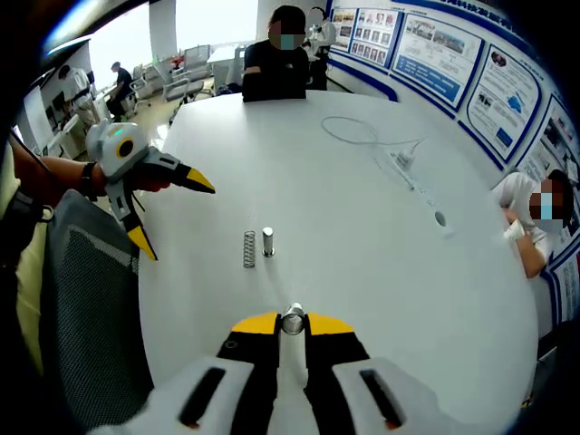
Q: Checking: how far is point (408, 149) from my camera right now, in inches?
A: Maybe 19.0 in.
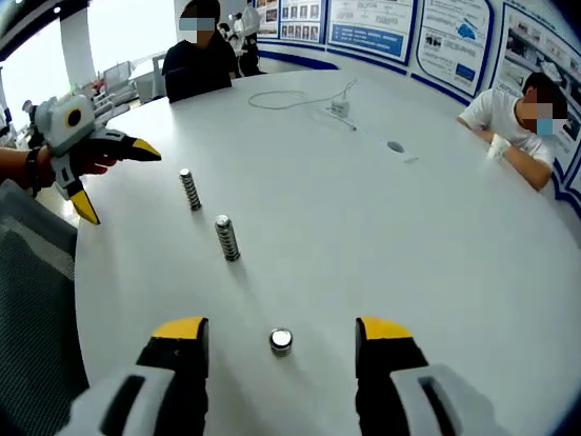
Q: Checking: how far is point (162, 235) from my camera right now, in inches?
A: Maybe 9.4 in.
